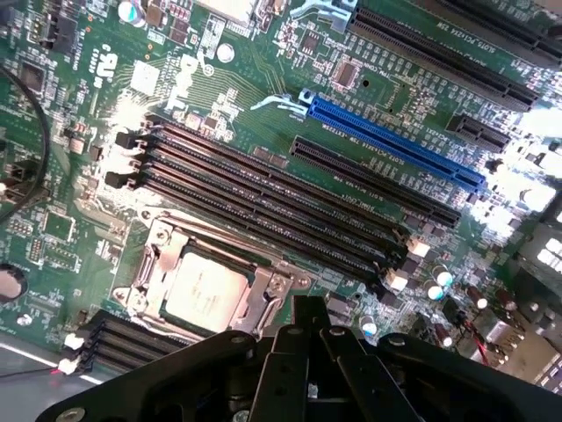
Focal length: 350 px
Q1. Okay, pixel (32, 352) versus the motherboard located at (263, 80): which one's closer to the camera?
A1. The motherboard located at (263, 80)

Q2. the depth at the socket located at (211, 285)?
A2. About 19.2 cm

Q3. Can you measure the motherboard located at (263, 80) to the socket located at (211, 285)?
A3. About 11.1 cm

